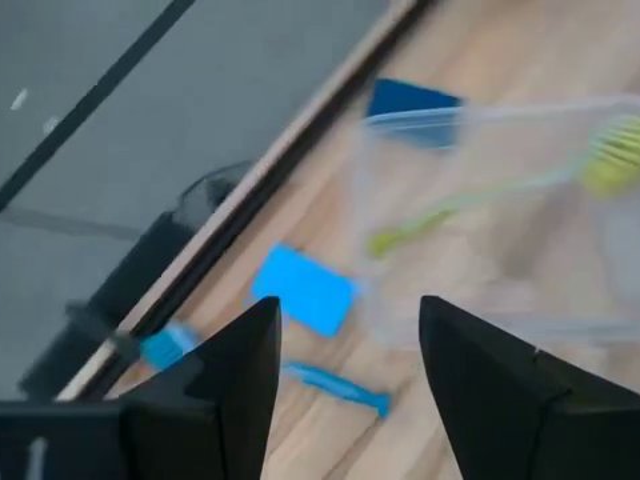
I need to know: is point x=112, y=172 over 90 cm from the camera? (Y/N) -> Y
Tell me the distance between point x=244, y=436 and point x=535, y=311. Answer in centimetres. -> Roughly 45.4 cm.
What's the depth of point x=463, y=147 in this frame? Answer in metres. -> Estimated at 0.500 m.
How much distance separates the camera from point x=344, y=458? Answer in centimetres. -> The depth is 43.7 cm.
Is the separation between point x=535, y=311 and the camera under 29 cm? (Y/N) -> N
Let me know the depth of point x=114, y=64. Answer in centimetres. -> I'd say 153.8 cm.
